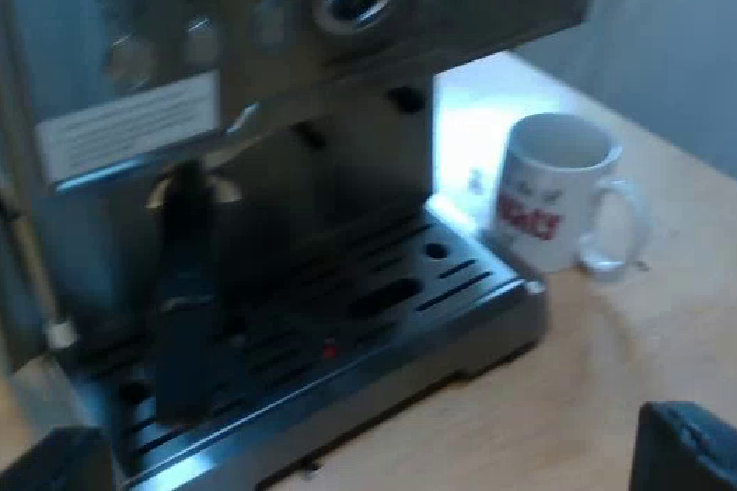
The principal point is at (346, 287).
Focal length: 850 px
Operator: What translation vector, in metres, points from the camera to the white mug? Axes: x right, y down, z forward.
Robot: (0.146, -0.074, 0.591)
